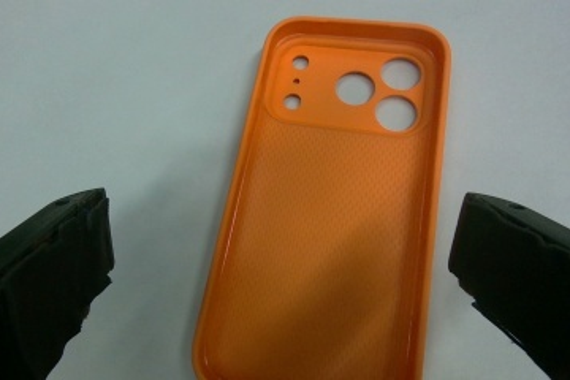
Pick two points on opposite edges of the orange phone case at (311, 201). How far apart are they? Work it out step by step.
Physical span: about 7.6 cm
Edge pixels: (229, 194), (436, 214)
Span in the image = sqrt((436 - 229)^2 + (214 - 194)^2) = 208 px
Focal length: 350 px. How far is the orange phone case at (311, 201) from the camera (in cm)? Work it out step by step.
Depth = focal length * physical span / span in the image = 350 * 7.6 / 208 = 12.8 cm
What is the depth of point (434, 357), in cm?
11.6
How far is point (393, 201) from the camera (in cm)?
13.2
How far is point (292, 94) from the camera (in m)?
0.152
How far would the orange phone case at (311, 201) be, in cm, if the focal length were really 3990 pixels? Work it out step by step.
Depth = focal length * physical span / span in the image = 3990 * 7.6 / 208 = 145.8 cm
